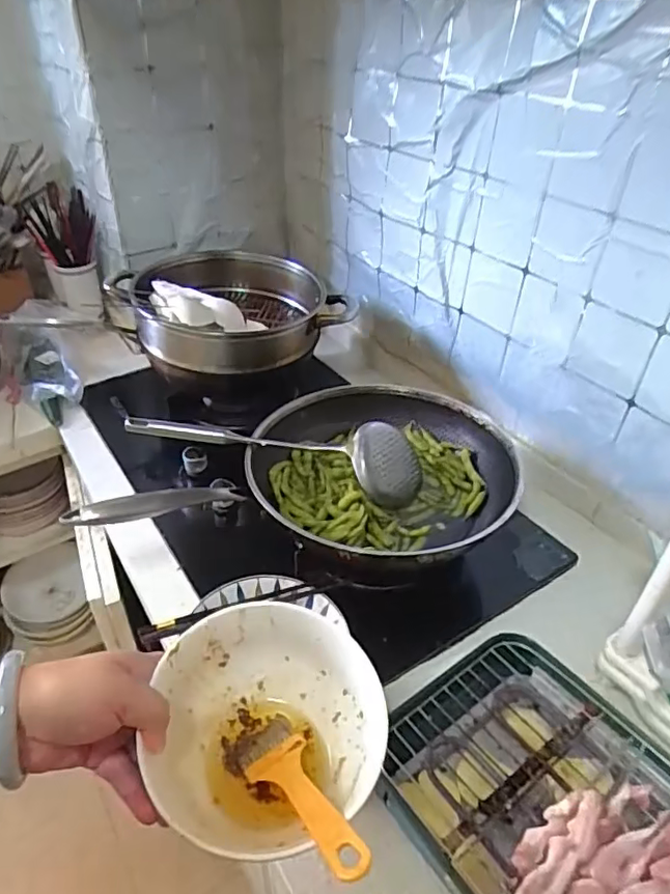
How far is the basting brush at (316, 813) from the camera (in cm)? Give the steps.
Edges: (239, 736), (368, 871)
Actual size parallel to the image plane ≈ 11.3 cm
Size in the image = √((368 - 239)² + (871 - 736)²) = 187 px
Focal length ≈ 590 px
Depth = focal length × actual size / size in the image = 590 × 11.3 / 187 = 35.7 cm
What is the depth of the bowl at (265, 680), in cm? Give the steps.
Edges: (263, 600), (263, 861)
Actual size parallel to the image plane ≈ 17.6 cm
Size in the image = 861 - 600 = 261 px
Depth = focal length × actual size / size in the image = 590 × 17.6 / 261 = 39.8 cm
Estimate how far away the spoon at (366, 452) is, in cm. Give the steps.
Edges: (125, 416), (411, 500)
Actual size parallel to the image plane ≈ 39.8 cm
Size in the image = √((411 - 125)² + (500 - 416)²) = 298 px
Depth = focal length × actual size / size in the image = 590 × 39.8 / 298 = 78.8 cm
